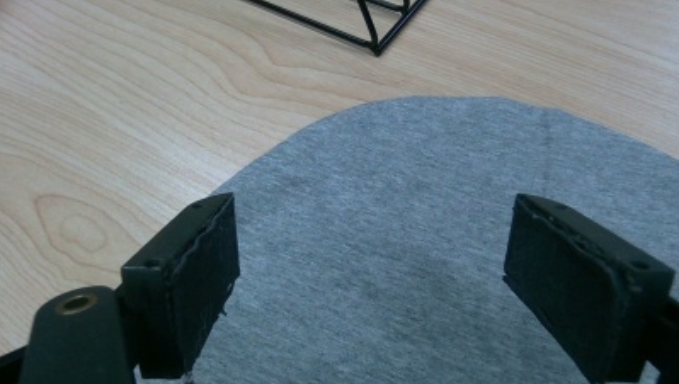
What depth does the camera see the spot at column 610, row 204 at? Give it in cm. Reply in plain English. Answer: Measured from the camera, the spot at column 610, row 204 is 14.2 centimeters away.
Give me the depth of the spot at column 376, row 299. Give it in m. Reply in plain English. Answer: From where the picture was taken, the spot at column 376, row 299 is about 0.134 meters away.
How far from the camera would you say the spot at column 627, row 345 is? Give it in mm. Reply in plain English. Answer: In camera coordinates, the spot at column 627, row 345 has a depth of 64 millimeters.
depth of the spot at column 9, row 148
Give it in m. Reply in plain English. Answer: Relative to the camera, the spot at column 9, row 148 sits at a depth of 0.179 meters.
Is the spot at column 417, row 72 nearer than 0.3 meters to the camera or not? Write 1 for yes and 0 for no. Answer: 1
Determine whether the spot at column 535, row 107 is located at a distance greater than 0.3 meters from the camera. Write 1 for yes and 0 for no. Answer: 0
